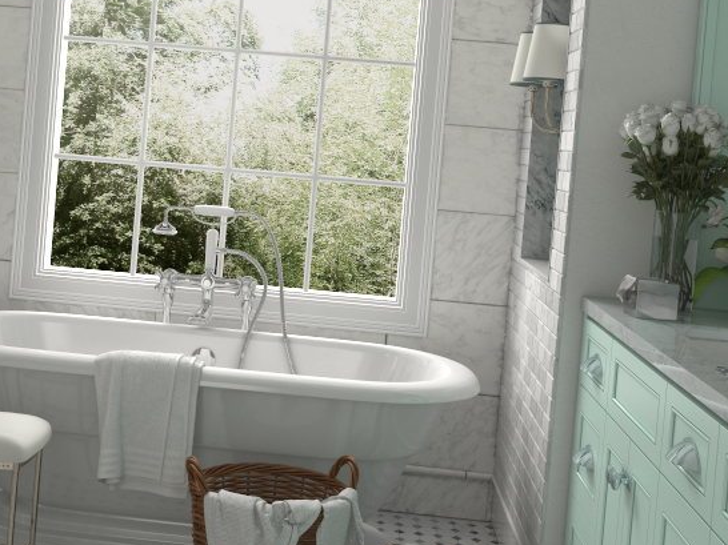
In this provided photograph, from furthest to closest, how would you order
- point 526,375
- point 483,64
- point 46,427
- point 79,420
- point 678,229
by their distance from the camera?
point 483,64, point 526,375, point 79,420, point 46,427, point 678,229

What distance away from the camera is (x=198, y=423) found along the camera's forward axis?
13.6ft

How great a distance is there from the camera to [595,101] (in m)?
3.84

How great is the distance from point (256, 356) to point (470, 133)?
1303 mm

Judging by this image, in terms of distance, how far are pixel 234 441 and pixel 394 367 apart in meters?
0.89

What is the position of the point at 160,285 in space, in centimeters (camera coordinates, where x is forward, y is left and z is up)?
(485, 84, -6)

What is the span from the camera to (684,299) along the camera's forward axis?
3.63 meters

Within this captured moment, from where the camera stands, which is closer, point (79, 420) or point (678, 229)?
point (678, 229)

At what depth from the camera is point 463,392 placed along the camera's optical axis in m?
4.25

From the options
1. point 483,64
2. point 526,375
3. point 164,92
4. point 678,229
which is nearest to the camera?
point 678,229

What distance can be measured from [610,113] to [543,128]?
73 centimetres

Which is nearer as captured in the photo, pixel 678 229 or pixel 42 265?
pixel 678 229

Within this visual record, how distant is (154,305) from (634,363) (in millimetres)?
2515

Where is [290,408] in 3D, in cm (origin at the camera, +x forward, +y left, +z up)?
(411, 26, -46)

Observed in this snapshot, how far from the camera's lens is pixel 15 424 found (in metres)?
3.73

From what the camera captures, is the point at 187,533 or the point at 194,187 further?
the point at 194,187

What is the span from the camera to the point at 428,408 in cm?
427

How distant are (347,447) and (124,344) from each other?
1.18m

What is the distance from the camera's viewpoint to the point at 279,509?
3530 millimetres

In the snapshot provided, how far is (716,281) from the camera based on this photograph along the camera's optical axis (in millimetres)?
3848

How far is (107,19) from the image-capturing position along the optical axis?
9.99m

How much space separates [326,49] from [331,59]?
0.15 feet

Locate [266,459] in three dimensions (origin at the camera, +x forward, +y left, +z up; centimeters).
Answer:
(420, 35, -65)
